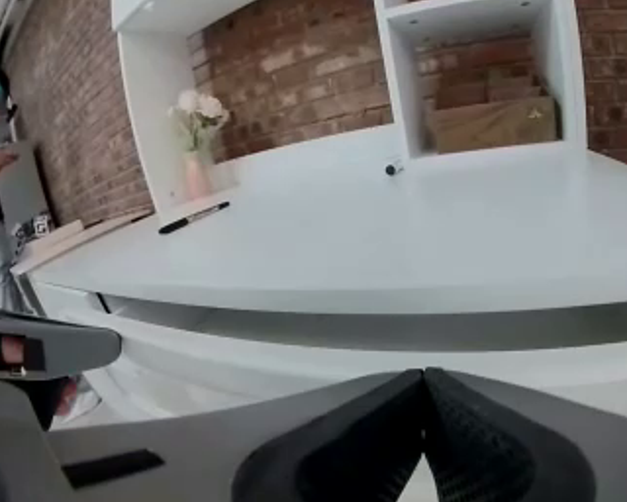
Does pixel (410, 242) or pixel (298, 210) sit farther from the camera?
pixel (298, 210)
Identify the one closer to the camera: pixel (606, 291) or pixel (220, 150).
pixel (606, 291)
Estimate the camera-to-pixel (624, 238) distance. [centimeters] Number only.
9.8
